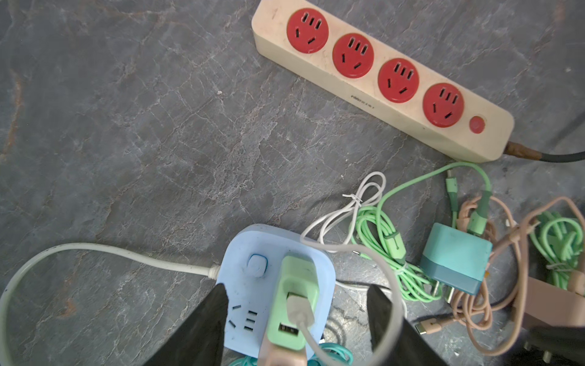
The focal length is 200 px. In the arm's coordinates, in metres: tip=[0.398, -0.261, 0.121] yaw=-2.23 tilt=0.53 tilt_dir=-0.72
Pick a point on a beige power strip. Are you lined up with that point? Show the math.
Beige power strip: pixel (380, 79)
Spot straight below the gripper: (295, 267)
Gap right in the image ≈ 0.073 m
Gap up in the image ≈ 0.138 m
Image right, in the arm's axes = (cos(yaw), sin(yaw)) = (cos(-2.23), sin(-2.23)) = (-0.612, -0.790)
Image up, in the arm's axes = (-sin(yaw), cos(yaw)) = (0.790, -0.612)
Move = gap right * image right + gap up * image up = 0.073 * (-0.612, -0.790) + 0.138 * (0.790, -0.612) = (0.064, -0.142) m
New position = tip + move = (0.398, -0.261) + (0.064, -0.142) = (0.462, -0.403) m
Length of the move = sqrt(0.064^2 + (-0.142)^2) = 0.156 m
Lined up (within 0.02 m)? 0.156 >= 0.02, so no
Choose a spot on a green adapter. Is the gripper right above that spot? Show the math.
Green adapter: pixel (297, 285)
Spot straight below the gripper: (295, 267)
Gap right in the image ≈ 0.001 m
Gap up in the image ≈ -0.007 m
Image right, in the arm's axes = (cos(yaw), sin(yaw)) = (cos(-2.23), sin(-2.23)) = (-0.612, -0.790)
Image up, in the arm's axes = (-sin(yaw), cos(yaw)) = (0.790, -0.612)
Move = gap right * image right + gap up * image up = 0.001 * (-0.612, -0.790) + (-0.007) * (0.790, -0.612) = (-0.006, 0.003) m
New position = tip + move = (0.398, -0.261) + (-0.006, 0.003) = (0.392, -0.258) m
Length of the move = sqrt((-0.006)^2 + 0.003^2) = 0.007 m
Lined up (within 0.02 m)? 0.007 < 0.02, so yes
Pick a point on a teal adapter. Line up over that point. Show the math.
Teal adapter: pixel (456, 256)
Spot straight below the gripper: (295, 267)
Gap right in the image ≈ 0.134 m
Gap up in the image ≈ -0.003 m
Image right, in the arm's axes = (cos(yaw), sin(yaw)) = (cos(-2.23), sin(-2.23)) = (-0.612, -0.790)
Image up, in the arm's axes = (-sin(yaw), cos(yaw)) = (0.790, -0.612)
Move = gap right * image right + gap up * image up = 0.134 * (-0.612, -0.790) + (-0.003) * (0.790, -0.612) = (-0.084, -0.104) m
New position = tip + move = (0.398, -0.261) + (-0.084, -0.104) = (0.314, -0.365) m
Length of the move = sqrt((-0.084)^2 + (-0.104)^2) = 0.134 m
Lined up already (within 0.02 m)? 0.134 >= 0.02, so no
